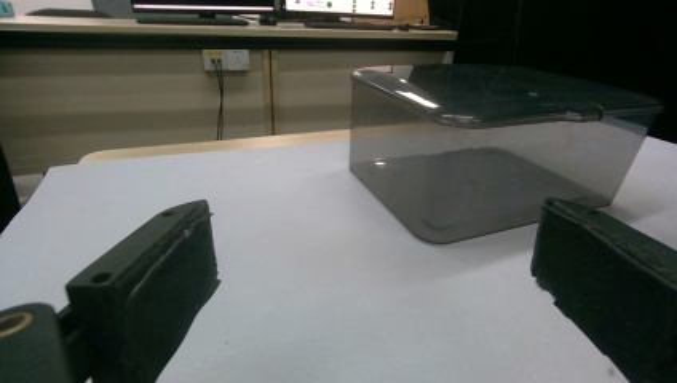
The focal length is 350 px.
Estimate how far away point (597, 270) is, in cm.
7.1
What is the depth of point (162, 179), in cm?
33.7
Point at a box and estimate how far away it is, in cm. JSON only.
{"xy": [495, 152], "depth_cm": 23.8}
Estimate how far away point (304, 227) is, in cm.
27.7
